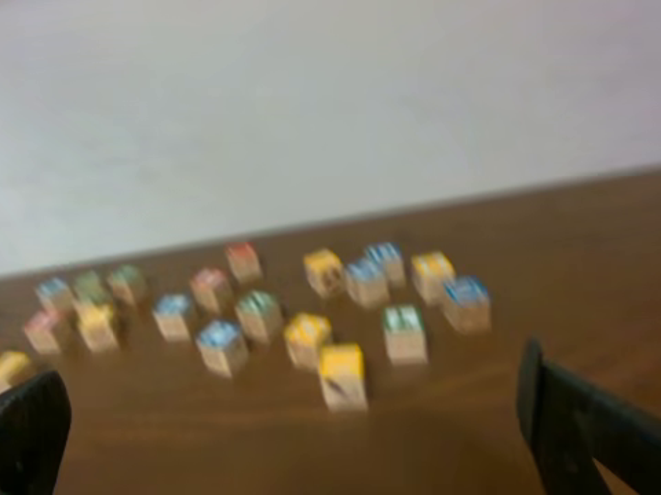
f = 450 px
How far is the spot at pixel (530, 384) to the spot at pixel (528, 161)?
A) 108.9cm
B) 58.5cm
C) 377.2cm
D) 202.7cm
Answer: B
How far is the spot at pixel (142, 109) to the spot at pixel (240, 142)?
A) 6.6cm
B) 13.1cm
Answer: B
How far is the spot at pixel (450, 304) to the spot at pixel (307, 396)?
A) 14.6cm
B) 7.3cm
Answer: A
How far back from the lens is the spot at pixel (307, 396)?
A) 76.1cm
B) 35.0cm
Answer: B
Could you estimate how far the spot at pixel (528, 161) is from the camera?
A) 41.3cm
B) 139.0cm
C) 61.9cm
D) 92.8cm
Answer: C
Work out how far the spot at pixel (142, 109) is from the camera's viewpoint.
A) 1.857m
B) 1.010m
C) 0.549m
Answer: C
